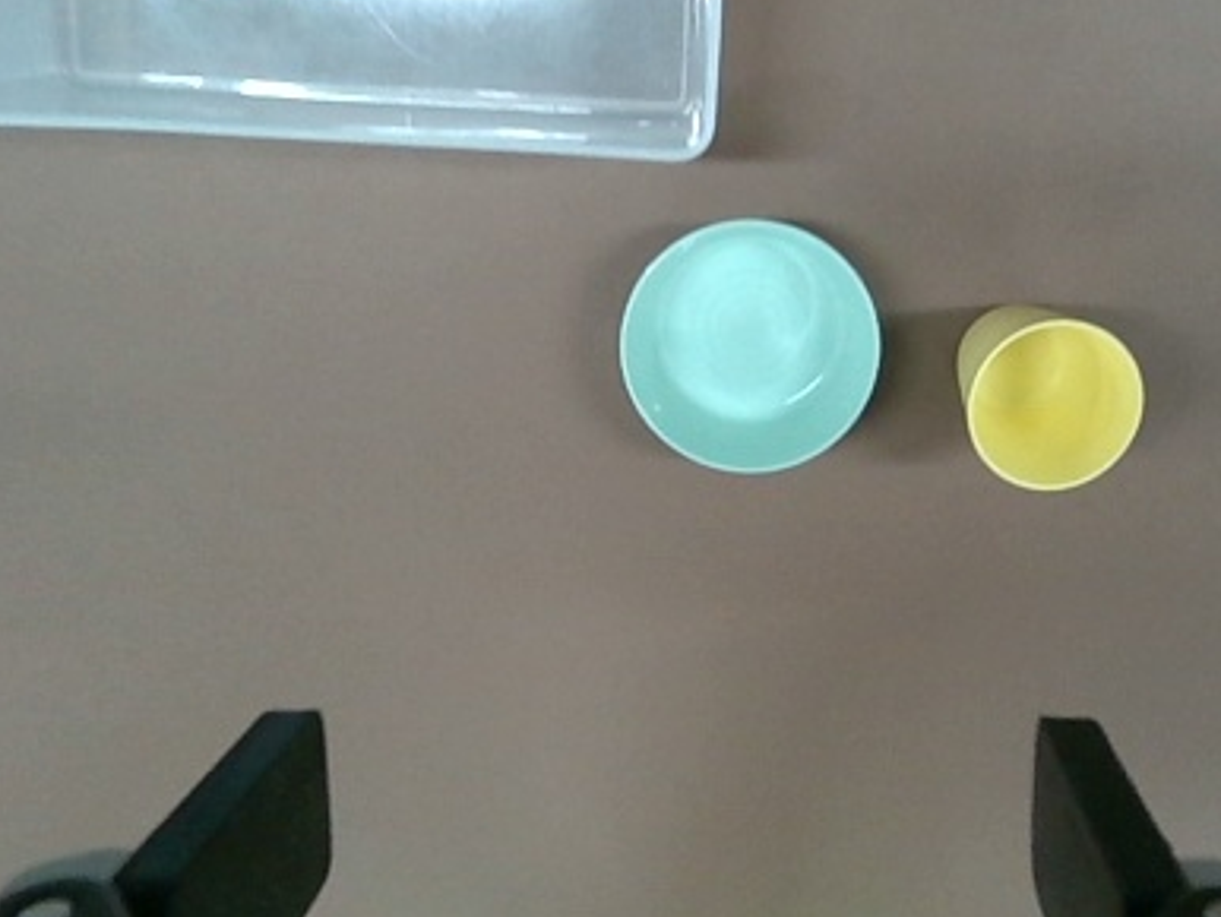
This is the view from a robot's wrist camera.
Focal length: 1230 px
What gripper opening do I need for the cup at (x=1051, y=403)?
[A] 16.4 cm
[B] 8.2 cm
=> B
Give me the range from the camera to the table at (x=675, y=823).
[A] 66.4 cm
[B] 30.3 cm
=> A
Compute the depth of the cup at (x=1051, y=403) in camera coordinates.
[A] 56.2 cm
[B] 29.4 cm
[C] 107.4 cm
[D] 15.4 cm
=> A
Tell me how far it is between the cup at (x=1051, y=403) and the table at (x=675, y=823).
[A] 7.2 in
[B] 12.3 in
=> B
